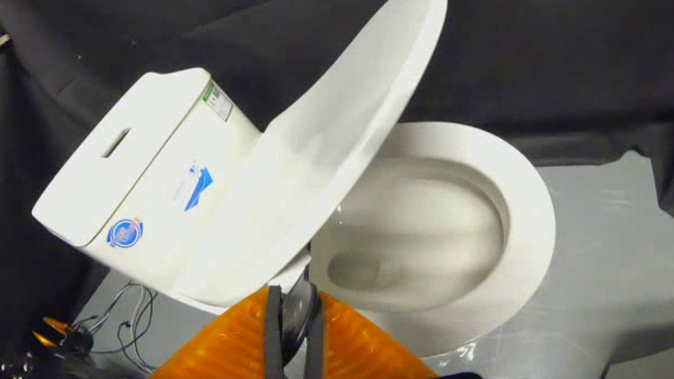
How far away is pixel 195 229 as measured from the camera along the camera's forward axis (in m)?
0.511

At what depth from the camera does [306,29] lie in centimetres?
65.9

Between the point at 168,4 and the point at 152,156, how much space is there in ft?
1.576

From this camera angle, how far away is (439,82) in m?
0.715

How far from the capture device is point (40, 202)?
437 millimetres

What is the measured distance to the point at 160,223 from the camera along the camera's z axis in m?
0.460

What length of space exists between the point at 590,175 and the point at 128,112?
93.6 cm

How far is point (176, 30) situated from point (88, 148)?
42.3 cm

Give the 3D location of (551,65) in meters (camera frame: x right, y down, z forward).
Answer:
(0.449, -0.270, 0.600)

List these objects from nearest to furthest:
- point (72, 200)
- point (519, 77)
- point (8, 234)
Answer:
point (72, 200) < point (519, 77) < point (8, 234)

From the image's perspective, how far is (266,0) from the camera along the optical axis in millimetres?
609

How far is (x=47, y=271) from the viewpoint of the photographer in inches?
39.42

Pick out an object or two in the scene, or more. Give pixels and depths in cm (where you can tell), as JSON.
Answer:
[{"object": "grey floor", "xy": [638, 235]}, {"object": "bowl", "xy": [418, 235]}, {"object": "tank", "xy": [143, 165], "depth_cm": 43.6}]

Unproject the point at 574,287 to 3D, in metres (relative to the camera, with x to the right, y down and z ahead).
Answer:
(0.450, 0.222, 0.547)

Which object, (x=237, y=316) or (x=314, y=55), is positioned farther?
(x=314, y=55)

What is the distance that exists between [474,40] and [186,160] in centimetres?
57.5

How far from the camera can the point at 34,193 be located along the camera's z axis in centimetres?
92.7
